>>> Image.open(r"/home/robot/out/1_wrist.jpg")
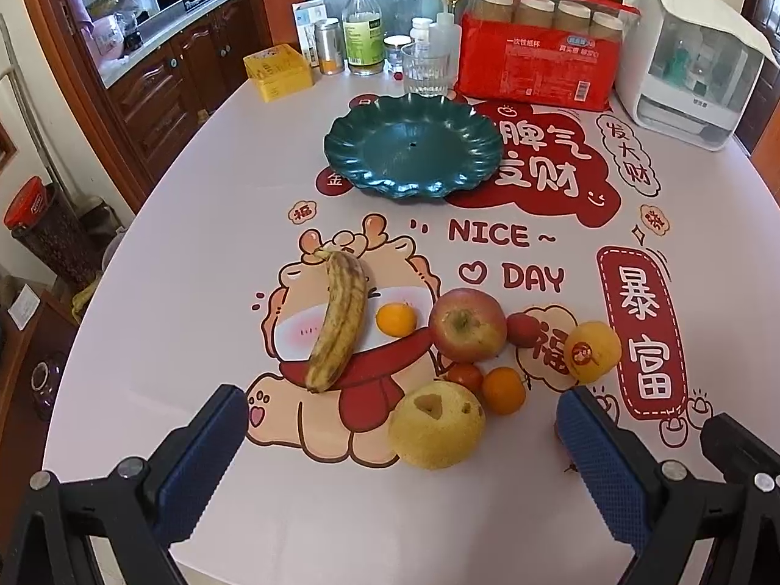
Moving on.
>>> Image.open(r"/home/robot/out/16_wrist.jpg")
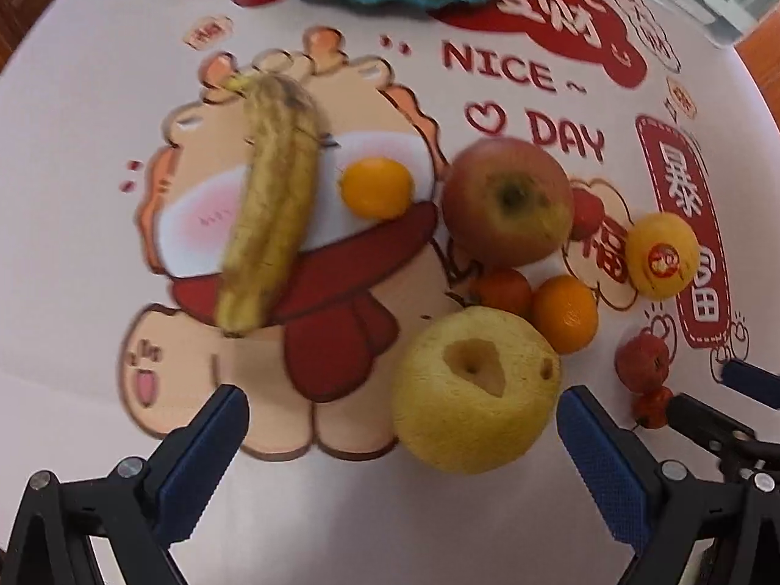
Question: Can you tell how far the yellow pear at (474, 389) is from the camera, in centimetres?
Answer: About 13.0 centimeters.

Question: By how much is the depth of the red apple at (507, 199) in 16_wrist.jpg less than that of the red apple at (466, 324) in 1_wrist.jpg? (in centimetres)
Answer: 14.3 centimeters.

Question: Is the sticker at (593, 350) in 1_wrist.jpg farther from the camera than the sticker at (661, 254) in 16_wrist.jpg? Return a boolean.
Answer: True

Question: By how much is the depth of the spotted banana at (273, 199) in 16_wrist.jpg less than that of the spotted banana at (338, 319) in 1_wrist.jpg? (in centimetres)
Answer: 17.1 centimeters.

